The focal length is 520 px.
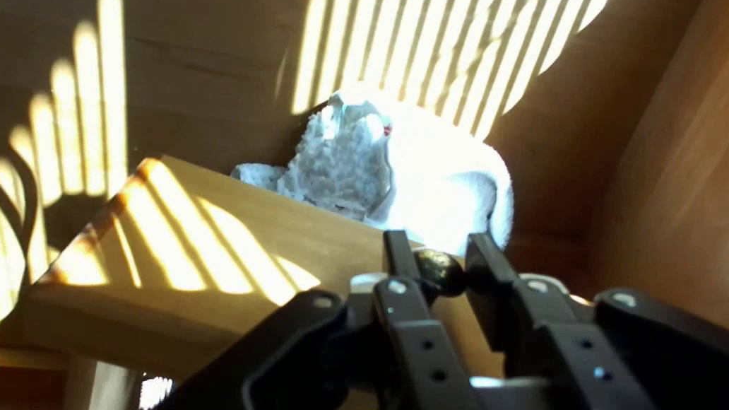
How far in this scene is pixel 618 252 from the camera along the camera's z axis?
1.204ft

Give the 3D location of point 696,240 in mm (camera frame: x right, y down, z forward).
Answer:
(190, 20, 304)

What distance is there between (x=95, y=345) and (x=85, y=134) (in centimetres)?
23.0

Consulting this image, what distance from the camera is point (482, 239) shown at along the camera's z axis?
162mm

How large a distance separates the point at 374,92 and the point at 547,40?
11.0 cm

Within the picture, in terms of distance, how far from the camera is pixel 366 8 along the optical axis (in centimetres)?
30.2

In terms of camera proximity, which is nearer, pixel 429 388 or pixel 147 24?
pixel 429 388

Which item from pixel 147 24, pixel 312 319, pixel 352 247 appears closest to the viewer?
pixel 312 319

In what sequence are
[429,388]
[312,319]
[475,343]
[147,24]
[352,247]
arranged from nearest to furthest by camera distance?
[429,388]
[312,319]
[475,343]
[352,247]
[147,24]

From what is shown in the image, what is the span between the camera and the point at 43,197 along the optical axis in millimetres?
349

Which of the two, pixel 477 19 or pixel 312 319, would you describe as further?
pixel 477 19

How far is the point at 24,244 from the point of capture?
0.368 metres

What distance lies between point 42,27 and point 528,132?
307 millimetres

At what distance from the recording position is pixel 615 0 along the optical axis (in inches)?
12.40

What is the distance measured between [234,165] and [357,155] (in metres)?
0.110

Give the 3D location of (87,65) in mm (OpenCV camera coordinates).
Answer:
(-165, -83, 303)

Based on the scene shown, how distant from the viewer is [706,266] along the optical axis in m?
0.296

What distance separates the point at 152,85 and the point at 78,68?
1.66 inches

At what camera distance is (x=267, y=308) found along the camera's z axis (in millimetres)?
154

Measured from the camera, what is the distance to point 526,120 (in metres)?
0.352

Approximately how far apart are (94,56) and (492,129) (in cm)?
25.4

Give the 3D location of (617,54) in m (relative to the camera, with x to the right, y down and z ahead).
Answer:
(0.160, -0.095, 0.333)

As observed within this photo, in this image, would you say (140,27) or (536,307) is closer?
(536,307)
